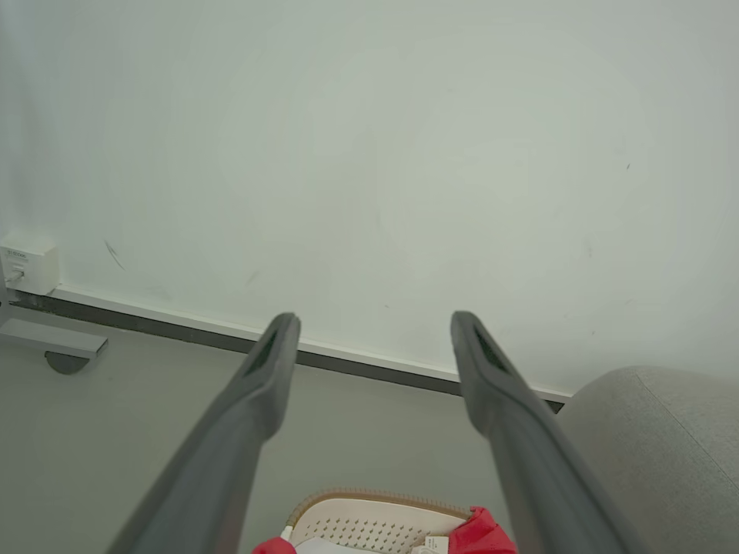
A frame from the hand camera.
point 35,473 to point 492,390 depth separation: 411 millimetres
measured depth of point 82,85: 571 millimetres
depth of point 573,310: 808 millimetres
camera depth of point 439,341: 830 millimetres
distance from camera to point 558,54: 586 millimetres
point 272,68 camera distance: 578 millimetres
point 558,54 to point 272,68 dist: 442 millimetres
